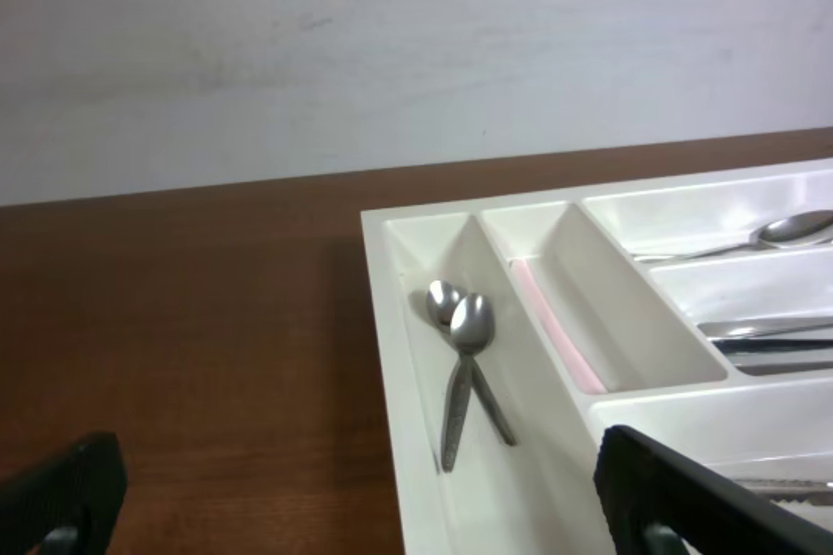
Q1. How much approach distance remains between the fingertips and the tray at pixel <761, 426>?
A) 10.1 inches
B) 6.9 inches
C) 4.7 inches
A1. C)

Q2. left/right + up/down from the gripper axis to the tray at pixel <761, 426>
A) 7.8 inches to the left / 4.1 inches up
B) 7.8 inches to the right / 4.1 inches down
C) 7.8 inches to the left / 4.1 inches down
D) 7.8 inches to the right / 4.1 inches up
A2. B)

